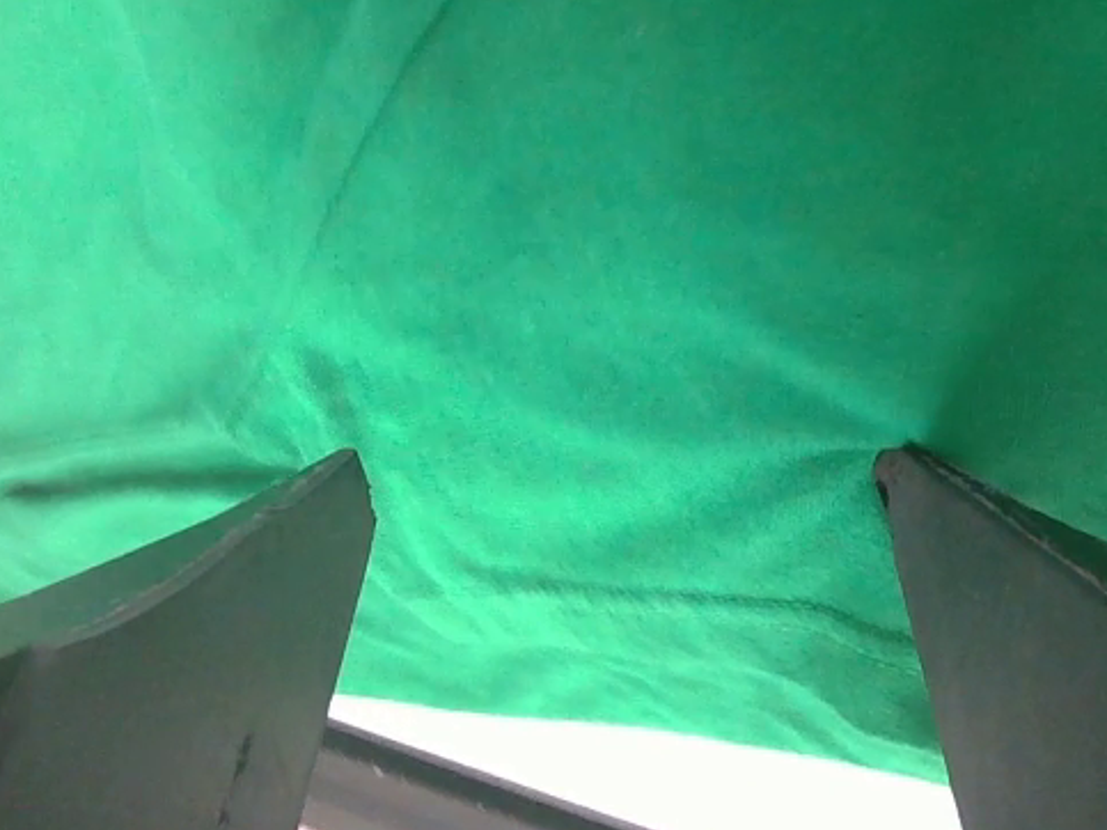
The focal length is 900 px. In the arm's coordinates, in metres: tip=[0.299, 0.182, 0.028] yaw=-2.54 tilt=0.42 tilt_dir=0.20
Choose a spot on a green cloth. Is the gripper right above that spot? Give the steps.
Green cloth: pixel (619, 163)
Spot straight below the gripper: (666, 398)
Gap right in the image ~ -0.012 m
Gap up in the image ~ 0.040 m
Image right, in the arm's axes = (cos(yaw), sin(yaw)) = (cos(-2.54), sin(-2.54)) = (-0.824, -0.566)
Image up, in the arm's axes = (-sin(yaw), cos(yaw)) = (0.566, -0.824)
Move = gap right * image right + gap up * image up = -0.012 * (-0.824, -0.566) + 0.040 * (0.566, -0.824) = (0.033, -0.026) m
New position = tip + move = (0.299, 0.182) + (0.033, -0.026) = (0.332, 0.156) m
Distance to move = sqrt(0.033**2 + (-0.026)**2) = 0.042 m
Lined up (within 0.02 m)? 0.042 >= 0.02, so no
